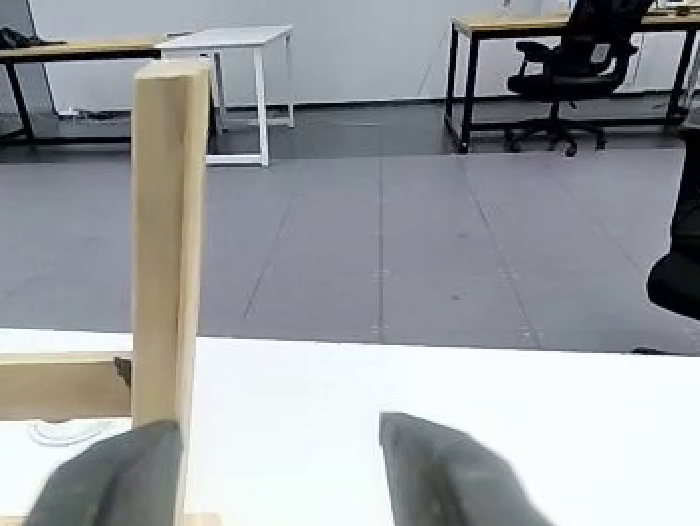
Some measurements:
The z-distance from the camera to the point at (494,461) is 3.0 inches.
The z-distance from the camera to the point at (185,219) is 6.4 inches.
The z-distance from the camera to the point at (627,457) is 14.0 inches.
